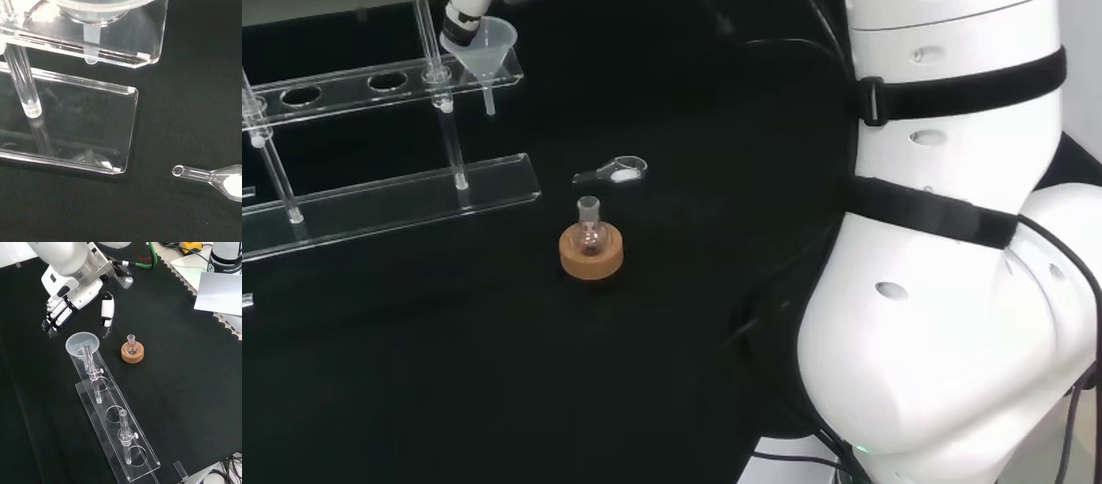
Quick one: depth of point (34,51)? Answer in m. Just the number. 0.407
Quick one: depth of point (102,82)? Answer in m. Just the number. 0.397
Quick one: depth of point (96,103)? Answer in m. Just the number. 0.386
Quick one: depth of point (181,176)? Answer in m. Just the number. 0.360
